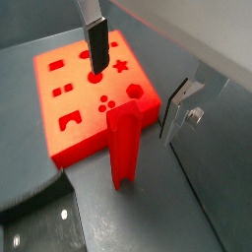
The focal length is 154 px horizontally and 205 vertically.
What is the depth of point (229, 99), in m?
0.258
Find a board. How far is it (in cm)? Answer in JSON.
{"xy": [73, 93], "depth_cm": 32.5}
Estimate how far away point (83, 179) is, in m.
0.296
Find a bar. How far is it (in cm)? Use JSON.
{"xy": [124, 143], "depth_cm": 21.7}
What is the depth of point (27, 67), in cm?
43.7
